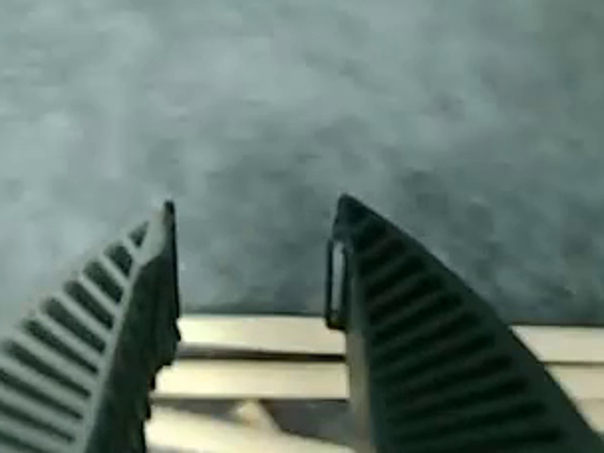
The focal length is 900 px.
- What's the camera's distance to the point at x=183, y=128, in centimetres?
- About 15.2 centimetres
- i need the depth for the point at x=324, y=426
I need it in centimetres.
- About 16.0 centimetres
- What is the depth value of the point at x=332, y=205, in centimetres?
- About 15.6 centimetres
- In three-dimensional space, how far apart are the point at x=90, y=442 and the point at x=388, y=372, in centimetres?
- About 3.2 centimetres
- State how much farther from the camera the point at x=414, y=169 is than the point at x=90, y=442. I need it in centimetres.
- About 6.7 centimetres
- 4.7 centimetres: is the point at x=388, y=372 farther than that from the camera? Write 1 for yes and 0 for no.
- 1
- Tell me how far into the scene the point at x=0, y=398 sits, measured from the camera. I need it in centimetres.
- About 9.2 centimetres
